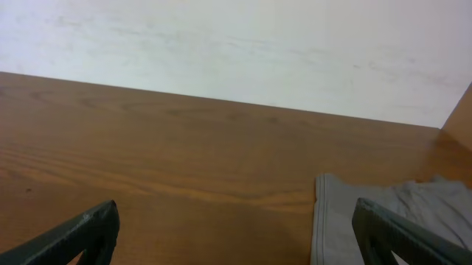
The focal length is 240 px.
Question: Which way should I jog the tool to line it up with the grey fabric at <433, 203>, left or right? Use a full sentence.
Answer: With respect to the fingers, the grey fabric at <433, 203> is located on the right.

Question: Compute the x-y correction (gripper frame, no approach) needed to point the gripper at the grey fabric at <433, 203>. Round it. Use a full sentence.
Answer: To center the grey fabric at <433, 203> on the tool axis, the gripper moves 30 cm right and 17 cm down.

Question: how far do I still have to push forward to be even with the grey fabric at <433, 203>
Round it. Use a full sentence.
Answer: Projected onto the approach axis, the distance from the fingertips to the grey fabric at <433, 203> comes to 21 cm.

